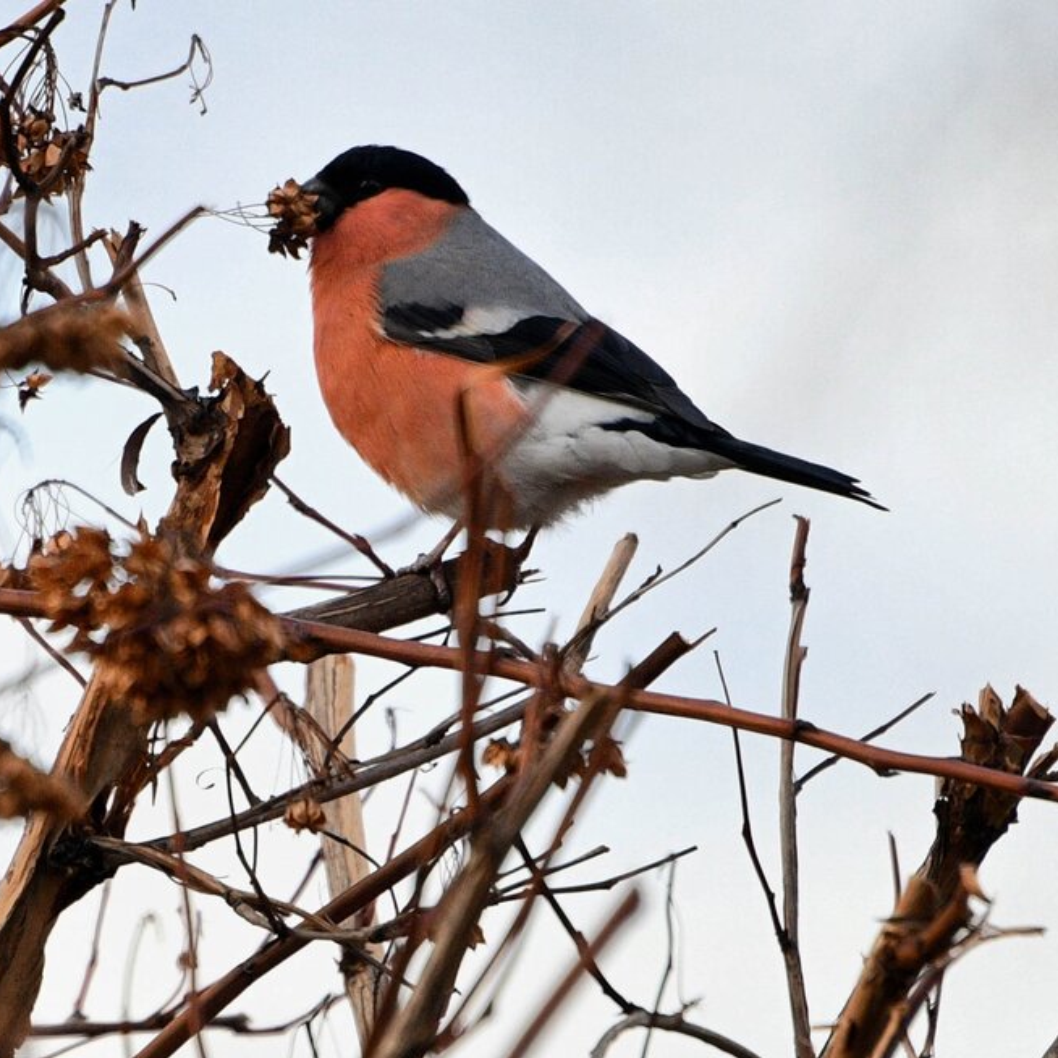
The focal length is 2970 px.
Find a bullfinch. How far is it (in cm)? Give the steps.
Position in the image: (489, 361)
Edge pixels: (274, 211), (879, 507)
Apparent span = √((879 - 274)² + (507 - 211)²) = 674 px
Real span ≈ 15.0 cm
Depth = focal length · real span / apparent span = 2970 · 15.0 / 674 = 66.1 cm
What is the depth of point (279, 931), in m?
0.411
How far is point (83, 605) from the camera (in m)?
0.371
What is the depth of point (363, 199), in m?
0.738
